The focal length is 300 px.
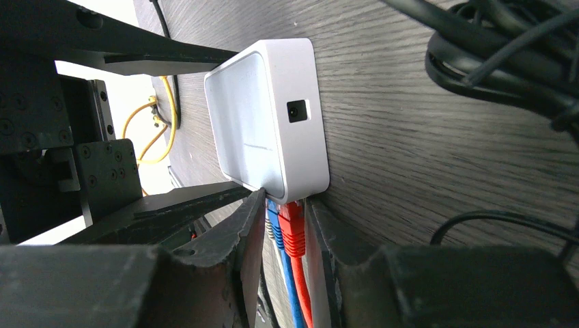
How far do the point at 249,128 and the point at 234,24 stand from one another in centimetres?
8.7

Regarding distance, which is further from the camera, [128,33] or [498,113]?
[128,33]

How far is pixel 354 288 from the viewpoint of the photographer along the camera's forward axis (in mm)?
49

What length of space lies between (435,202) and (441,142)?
19 millimetres

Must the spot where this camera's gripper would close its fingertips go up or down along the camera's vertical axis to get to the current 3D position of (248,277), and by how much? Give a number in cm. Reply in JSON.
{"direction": "down", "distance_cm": 1.8}

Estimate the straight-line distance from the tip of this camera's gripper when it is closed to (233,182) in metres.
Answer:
0.051

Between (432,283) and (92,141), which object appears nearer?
(432,283)

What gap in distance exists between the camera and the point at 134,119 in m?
0.728

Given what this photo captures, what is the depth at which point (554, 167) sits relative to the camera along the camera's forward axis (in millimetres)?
63

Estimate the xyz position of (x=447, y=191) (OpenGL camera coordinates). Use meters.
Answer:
(0.046, -0.008, -0.086)

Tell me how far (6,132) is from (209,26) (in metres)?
0.164

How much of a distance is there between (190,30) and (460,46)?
283 mm

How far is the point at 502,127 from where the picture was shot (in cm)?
6.9

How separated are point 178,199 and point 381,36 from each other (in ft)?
0.422

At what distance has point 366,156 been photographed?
11.2 cm

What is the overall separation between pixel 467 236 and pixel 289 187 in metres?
0.067

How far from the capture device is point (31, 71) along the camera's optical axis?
0.392ft

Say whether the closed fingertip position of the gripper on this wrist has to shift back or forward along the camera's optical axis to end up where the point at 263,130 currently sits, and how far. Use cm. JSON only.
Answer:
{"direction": "back", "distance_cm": 1.8}

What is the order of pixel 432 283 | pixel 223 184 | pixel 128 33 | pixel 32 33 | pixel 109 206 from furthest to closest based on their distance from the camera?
pixel 223 184
pixel 109 206
pixel 128 33
pixel 32 33
pixel 432 283

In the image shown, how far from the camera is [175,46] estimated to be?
146 mm

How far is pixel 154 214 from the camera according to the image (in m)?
0.148

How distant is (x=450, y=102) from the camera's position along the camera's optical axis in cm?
7.9

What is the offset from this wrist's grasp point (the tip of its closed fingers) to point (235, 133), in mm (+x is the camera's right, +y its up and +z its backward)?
(-28, 34, -16)

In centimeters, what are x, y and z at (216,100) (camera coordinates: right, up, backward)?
(-4.6, 4.0, -18.0)

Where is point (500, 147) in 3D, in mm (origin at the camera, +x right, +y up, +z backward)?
(51, 4, -71)

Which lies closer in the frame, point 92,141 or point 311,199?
point 311,199

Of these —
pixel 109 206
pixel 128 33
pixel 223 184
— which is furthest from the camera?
pixel 223 184
